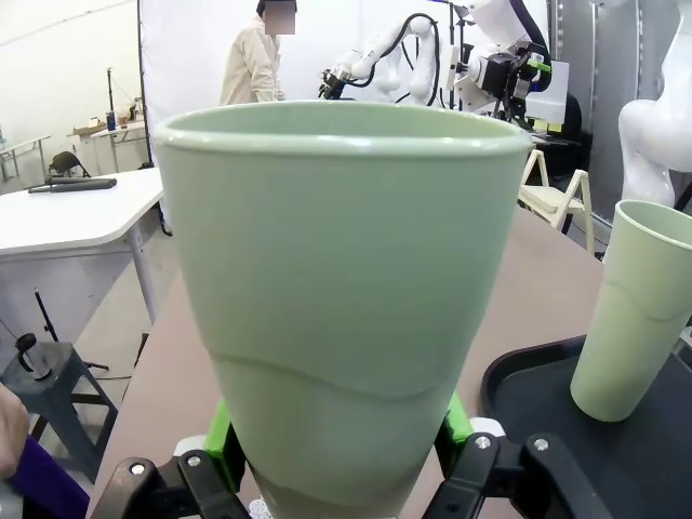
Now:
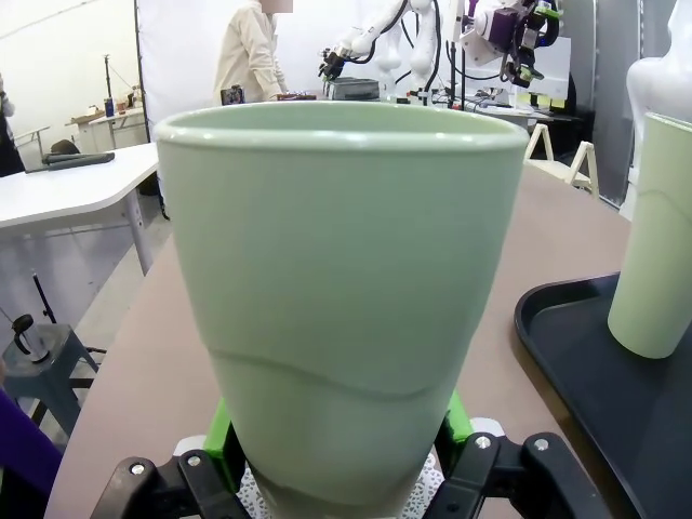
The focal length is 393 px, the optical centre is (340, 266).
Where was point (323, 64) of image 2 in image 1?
[324, 85]
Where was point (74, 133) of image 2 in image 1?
[75, 143]
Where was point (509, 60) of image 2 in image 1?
[501, 108]
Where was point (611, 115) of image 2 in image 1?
[608, 137]
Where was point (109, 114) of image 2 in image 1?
[111, 127]
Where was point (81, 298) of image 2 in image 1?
[81, 312]
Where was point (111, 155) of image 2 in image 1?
[114, 180]
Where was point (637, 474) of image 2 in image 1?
out of view
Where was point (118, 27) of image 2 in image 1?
[121, 39]
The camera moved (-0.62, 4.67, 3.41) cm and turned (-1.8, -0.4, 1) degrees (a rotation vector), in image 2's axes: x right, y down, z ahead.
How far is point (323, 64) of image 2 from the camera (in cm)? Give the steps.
In image 1: (324, 85)
Lens distortion: too large to triangulate
Depth ≈ 197.1 cm
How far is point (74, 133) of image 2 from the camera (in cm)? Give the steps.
In image 1: (75, 143)
Lens distortion: too large to triangulate
Depth ≈ 329.0 cm
